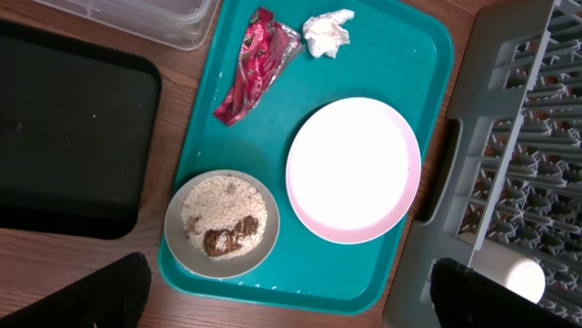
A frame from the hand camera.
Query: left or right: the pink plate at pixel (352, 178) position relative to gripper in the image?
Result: Right.
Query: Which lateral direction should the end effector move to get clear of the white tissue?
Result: Left.
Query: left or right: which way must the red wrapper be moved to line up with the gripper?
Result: Right.
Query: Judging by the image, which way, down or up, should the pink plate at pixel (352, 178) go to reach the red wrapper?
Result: Up.
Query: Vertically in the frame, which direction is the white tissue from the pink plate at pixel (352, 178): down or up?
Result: Up.
